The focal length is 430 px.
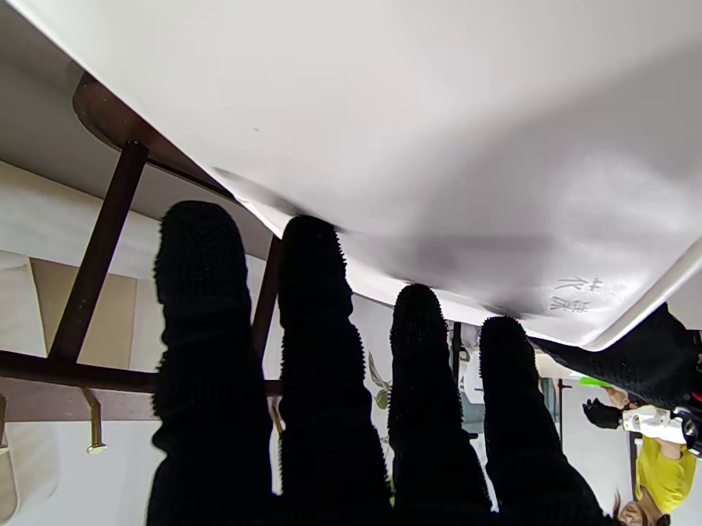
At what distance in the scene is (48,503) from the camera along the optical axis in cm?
39.5

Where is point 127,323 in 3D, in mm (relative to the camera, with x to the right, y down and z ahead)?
(-238, 65, 491)

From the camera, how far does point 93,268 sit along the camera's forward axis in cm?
29.2

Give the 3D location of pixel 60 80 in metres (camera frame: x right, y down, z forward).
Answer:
(-0.170, -0.108, 0.269)

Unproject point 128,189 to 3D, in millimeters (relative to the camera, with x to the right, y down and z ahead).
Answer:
(-148, -50, 304)

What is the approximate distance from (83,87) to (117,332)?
0.987 feet

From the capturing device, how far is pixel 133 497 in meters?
0.46

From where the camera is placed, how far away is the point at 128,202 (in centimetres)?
30.6

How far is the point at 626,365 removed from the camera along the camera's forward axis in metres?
0.24

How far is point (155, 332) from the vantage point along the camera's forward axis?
1.683 feet

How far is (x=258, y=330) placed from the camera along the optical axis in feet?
1.26

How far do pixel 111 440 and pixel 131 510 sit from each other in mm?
77

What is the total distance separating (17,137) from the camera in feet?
1.18

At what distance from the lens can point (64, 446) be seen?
0.41 meters

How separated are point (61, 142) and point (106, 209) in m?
0.11
